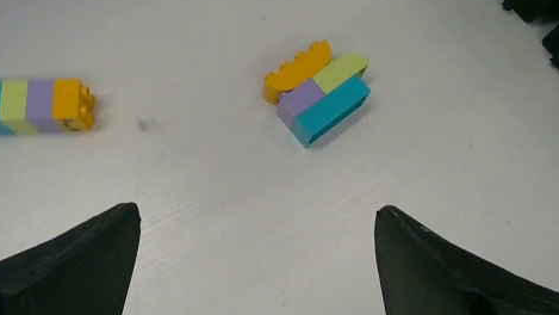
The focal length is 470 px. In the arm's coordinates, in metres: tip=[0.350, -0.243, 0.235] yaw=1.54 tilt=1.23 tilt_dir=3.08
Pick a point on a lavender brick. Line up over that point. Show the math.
Lavender brick: pixel (308, 93)
Going straight down, the gripper lands at: (235, 279)
Gap right in the image ≈ 0.051 m
Gap up in the image ≈ 0.138 m
Image right, in the arm's axes = (cos(yaw), sin(yaw)) = (cos(1.54), sin(1.54)) = (0.031, 1.000)
Image up, in the arm's axes = (-sin(yaw), cos(yaw)) = (-1.000, 0.031)
Move = gap right × image right + gap up × image up = 0.051 × (0.031, 1.000) + 0.138 × (-1.000, 0.031) = (-0.136, 0.055) m
Target = tip + move = (0.350, -0.243) + (-0.136, 0.055) = (0.214, -0.188) m
Distance to move = √((-0.136)² + 0.055²) = 0.147 m
Lined up already (within 0.02 m)? 0.147 ≥ 0.02, so no
